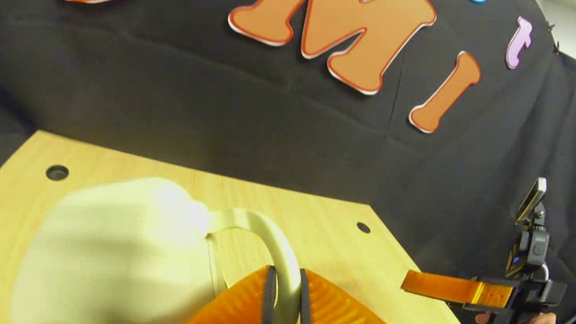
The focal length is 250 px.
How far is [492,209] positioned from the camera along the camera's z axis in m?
0.742

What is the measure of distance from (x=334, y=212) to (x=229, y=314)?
26.81 inches

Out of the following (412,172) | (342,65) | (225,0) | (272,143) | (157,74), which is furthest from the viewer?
(412,172)

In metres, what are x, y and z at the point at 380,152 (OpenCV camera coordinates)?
(0.292, -0.035, 0.751)

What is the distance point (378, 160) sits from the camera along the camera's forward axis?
766 millimetres

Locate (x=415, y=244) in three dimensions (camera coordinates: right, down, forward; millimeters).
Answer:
(527, 384, 883)

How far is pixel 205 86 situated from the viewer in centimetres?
46.5

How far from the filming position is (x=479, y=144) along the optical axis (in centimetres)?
66.5

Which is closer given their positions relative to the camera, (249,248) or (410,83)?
(249,248)

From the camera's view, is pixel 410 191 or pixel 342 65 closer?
pixel 342 65

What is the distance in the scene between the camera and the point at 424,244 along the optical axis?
2.865 ft

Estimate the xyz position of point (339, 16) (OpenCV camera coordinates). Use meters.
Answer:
(0.104, -0.336, 0.418)

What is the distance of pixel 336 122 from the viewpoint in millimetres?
629

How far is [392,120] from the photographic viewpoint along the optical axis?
67.6 cm

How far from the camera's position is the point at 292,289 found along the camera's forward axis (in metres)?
0.121

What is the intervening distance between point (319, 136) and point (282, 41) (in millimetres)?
297

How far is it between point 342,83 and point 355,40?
12.3 cm

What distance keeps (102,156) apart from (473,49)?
42.18 inches

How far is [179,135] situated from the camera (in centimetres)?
53.1

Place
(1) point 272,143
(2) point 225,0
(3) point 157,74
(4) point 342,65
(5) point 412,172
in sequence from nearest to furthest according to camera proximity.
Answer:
(2) point 225,0 < (3) point 157,74 < (4) point 342,65 < (1) point 272,143 < (5) point 412,172

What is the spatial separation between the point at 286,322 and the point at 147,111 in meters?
0.519

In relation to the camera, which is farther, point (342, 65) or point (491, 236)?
point (491, 236)

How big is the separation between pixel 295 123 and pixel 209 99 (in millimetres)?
214
